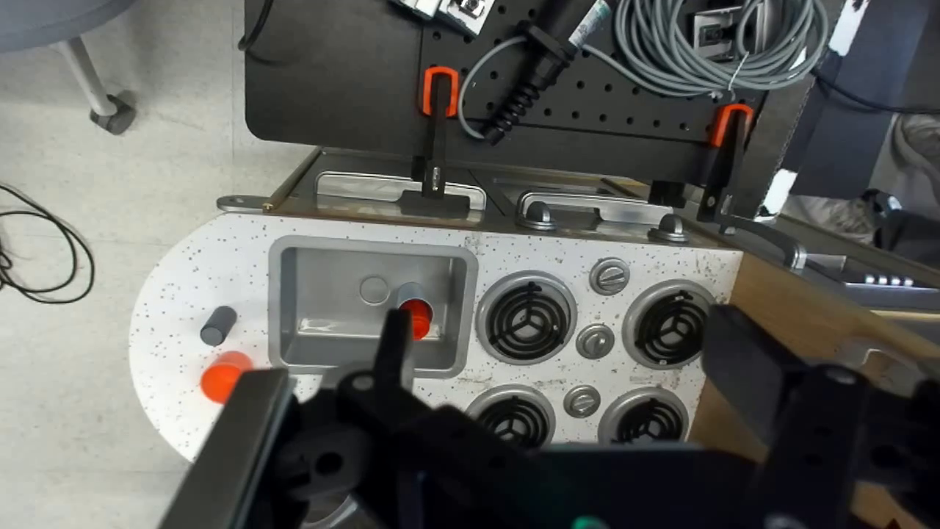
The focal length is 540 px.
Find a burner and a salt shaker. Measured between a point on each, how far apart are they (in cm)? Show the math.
Burner: pixel (526, 317), depth ≈ 71.3 cm
Salt shaker: pixel (219, 325), depth ≈ 60.1 cm
Difference across the image ≈ 35.5 cm
Depth difference = 71.3 - 60.1 = 11.2 cm
Straight-line distance = √(difference across the image² + depth difference²) = √(35.5² + 11.2²) = 37.2 cm
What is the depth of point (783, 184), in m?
0.630
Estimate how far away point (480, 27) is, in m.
0.491
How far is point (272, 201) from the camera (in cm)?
64.5
